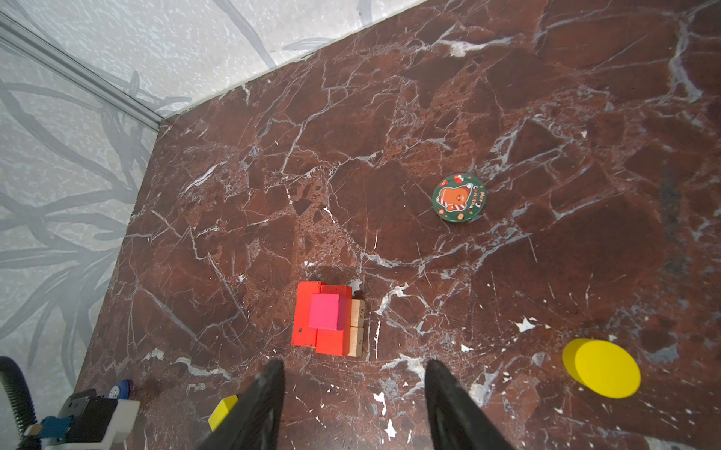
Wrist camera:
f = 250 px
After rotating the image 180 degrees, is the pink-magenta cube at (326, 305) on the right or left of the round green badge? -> right
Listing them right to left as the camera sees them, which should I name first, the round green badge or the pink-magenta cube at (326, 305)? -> the round green badge
